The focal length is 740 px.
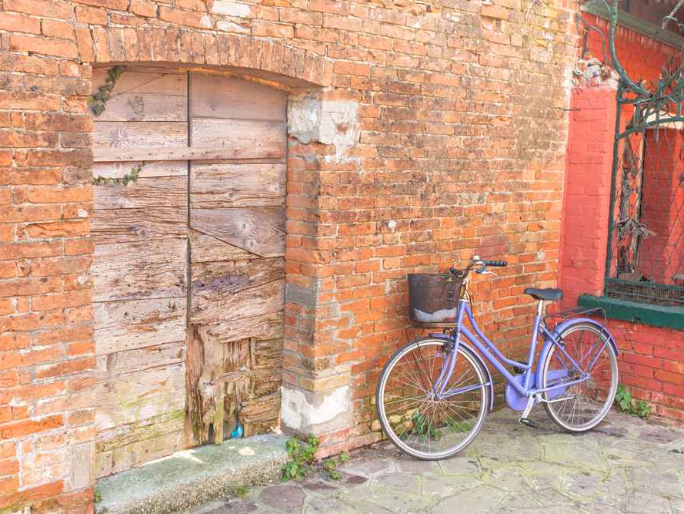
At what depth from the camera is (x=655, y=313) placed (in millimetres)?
5735

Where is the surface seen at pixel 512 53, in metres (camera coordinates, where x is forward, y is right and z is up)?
(5.51, 1.26, 1.50)

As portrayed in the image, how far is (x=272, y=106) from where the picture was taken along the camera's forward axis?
14.8 feet

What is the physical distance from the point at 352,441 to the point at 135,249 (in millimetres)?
1938

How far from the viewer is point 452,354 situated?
4780 mm

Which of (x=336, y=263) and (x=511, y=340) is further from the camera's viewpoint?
(x=511, y=340)

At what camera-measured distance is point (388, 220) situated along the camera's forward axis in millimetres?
4861

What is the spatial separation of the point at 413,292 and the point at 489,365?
4.85 ft

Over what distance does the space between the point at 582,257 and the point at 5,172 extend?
4.55 meters

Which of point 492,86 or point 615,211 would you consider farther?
point 615,211

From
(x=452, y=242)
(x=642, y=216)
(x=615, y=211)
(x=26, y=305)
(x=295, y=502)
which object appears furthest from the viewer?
(x=642, y=216)

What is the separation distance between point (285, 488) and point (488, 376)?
5.03ft

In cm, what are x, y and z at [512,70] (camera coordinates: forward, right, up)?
(552, 126, 138)

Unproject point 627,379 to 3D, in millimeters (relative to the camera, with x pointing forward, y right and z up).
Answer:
(6005, 2303, -987)

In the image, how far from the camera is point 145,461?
424 centimetres

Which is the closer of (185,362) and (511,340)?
(185,362)

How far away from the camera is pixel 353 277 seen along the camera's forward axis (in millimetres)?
4715

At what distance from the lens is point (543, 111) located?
5881mm

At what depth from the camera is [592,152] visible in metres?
6.06

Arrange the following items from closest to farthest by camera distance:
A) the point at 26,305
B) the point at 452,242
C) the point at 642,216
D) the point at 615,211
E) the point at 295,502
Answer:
1. the point at 26,305
2. the point at 295,502
3. the point at 452,242
4. the point at 615,211
5. the point at 642,216

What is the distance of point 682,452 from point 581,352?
99cm

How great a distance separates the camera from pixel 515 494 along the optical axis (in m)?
4.36

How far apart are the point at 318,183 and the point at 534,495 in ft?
7.35
